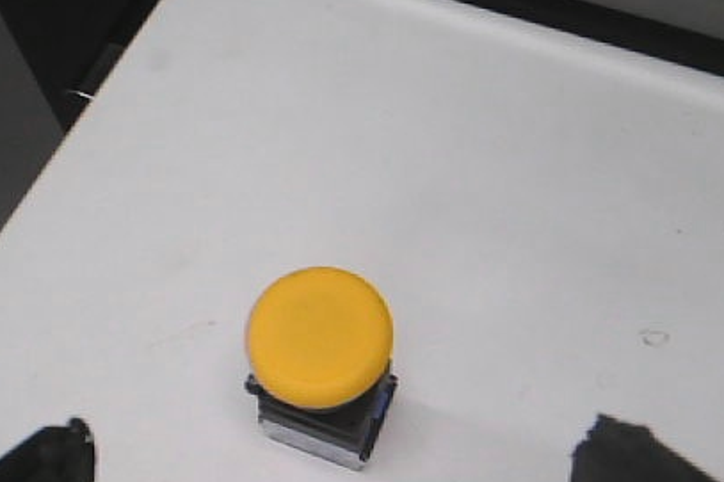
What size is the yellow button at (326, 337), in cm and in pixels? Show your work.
Real span: about 3.7 cm
Edge pixels: (248, 337), (392, 337)
Apparent span = 392 - 248 = 144 px
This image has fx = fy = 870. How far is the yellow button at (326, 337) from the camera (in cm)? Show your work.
Distance from the camera = focal length * real span / apparent span = 870 * 3.7 / 144 = 22.4 cm
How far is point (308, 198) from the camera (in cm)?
32.7
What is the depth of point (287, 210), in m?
0.33
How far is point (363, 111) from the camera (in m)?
0.34
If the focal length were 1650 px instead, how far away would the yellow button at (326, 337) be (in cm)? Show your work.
Distance from the camera = focal length * real span / apparent span = 1650 * 3.7 / 144 = 42.4 cm
